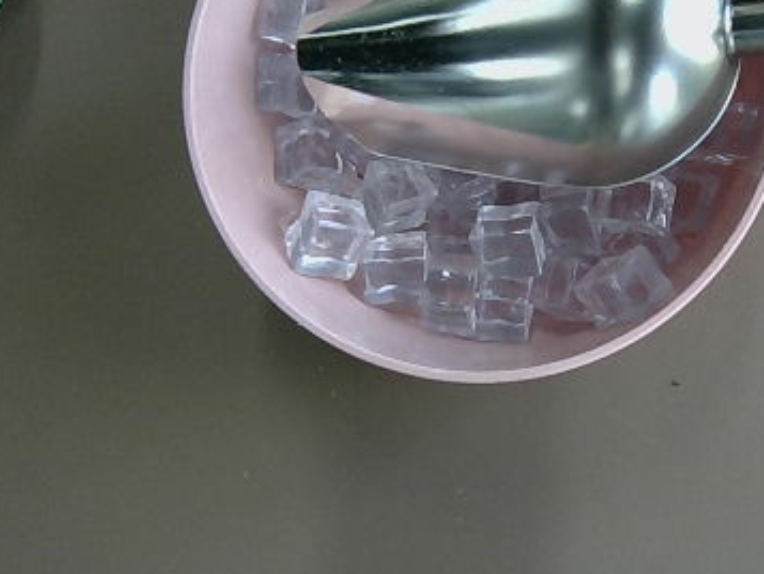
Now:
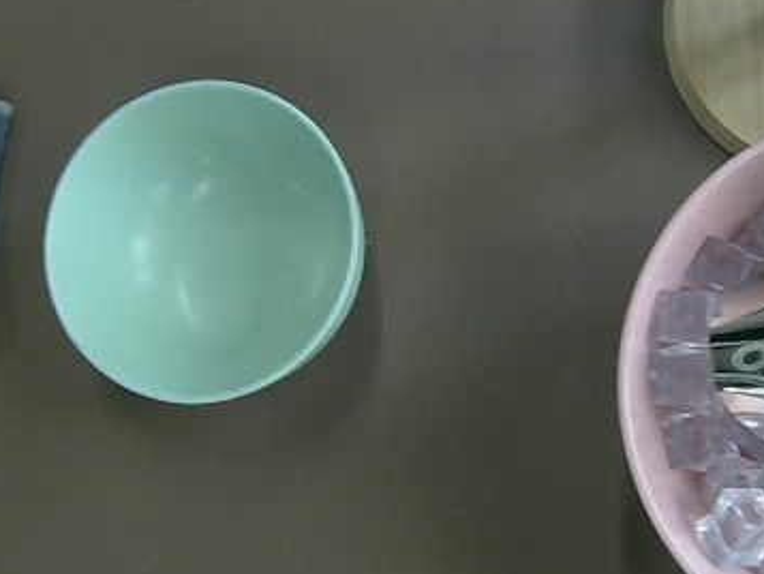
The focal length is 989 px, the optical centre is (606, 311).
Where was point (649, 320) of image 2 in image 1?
[251, 15]
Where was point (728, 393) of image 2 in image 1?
[314, 86]
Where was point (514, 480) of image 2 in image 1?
[164, 216]
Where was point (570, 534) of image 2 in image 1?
[216, 273]
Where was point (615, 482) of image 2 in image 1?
hidden
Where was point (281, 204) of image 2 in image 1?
out of view
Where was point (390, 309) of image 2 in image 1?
[53, 34]
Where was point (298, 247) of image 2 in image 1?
out of view
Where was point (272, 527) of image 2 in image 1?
out of view
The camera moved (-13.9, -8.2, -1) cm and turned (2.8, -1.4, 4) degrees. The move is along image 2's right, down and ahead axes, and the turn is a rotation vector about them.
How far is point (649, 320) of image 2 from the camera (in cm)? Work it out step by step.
Match in image 1: (251, 15)
Lens distortion: small
Corrected for the turn = (251, 15) rotated by (-2.8, 1.4, -4) degrees = (265, 93)
Disparity in x = 265 − 649 = -384 px
Pixels from centre = 265 − 606 = -341 px
Depth = (focal length × move right − pixels from centre × move ahead) ÷ disparity = (989 × (-13.9) − (-341) × (-1)) ÷ (-384) = (-13747.1 − 341) ÷ (-384) = -14088.1 ÷ (-384) = 36.7 cm
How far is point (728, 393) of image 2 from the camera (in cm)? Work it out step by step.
Match in image 1: (314, 86)
Lens distortion: small
Corrected for the turn = (314, 86) rotated by (-2.8, 1.4, -4) degrees = (330, 157)
Disparity in x = 330 − 728 = -398 px
Pixels from centre = 330 − 606 = -276 px
Depth = (focal length × move right − pixels from centre × move ahead) ÷ disparity = (989 × (-13.9) − (-276) × (-1)) ÷ (-398) = (-13747.1 − 276) ÷ (-398) = -14023.1 ÷ (-398) = 35.2 cm
